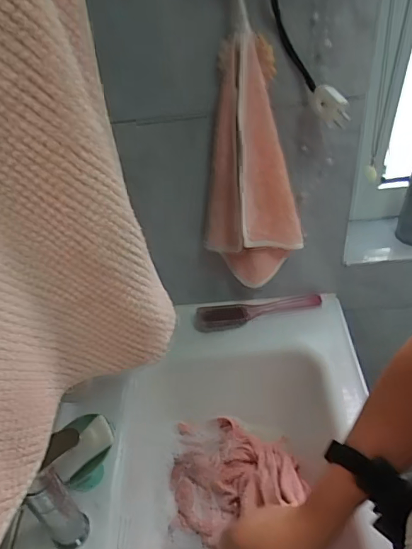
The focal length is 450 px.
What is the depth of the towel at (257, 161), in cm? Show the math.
Edge pixels: (224, 45), (275, 275)
True size ≈ 33.1 cm
Size in pixels = √((275 − 224)² + (275 − 45)²) = 236 px
Distance from the camera = focal length × true size / size in pixels = 450 × 33.1 / 236 = 63.1 cm
